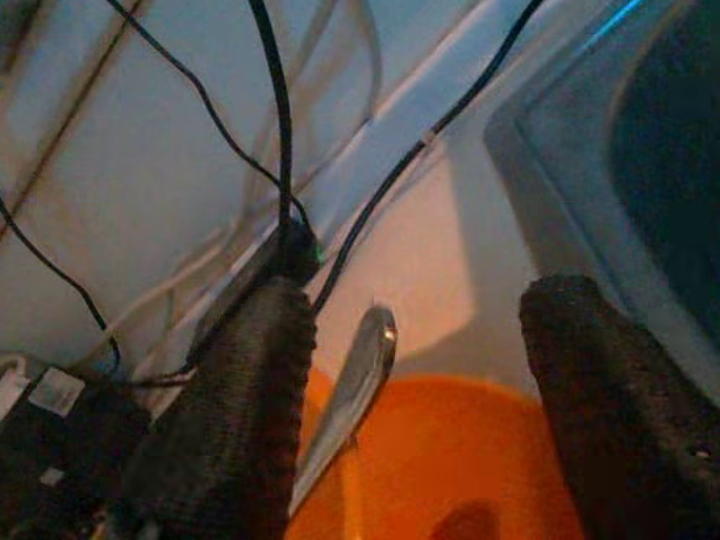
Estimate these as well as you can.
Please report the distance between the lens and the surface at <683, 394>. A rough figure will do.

about 0.07m

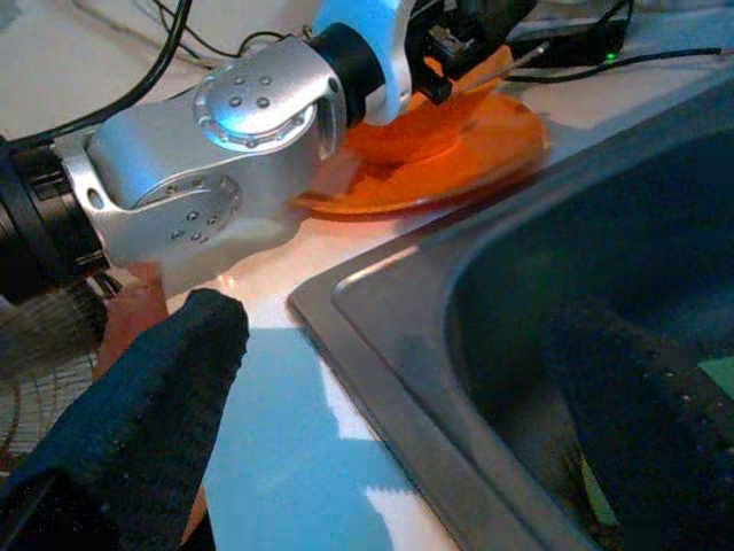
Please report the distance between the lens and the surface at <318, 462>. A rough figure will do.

about 0.17m

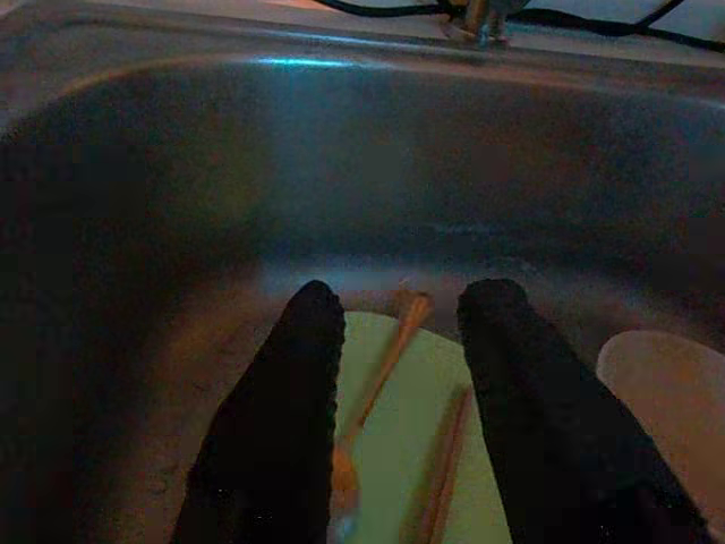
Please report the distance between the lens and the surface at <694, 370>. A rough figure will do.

about 0.30m

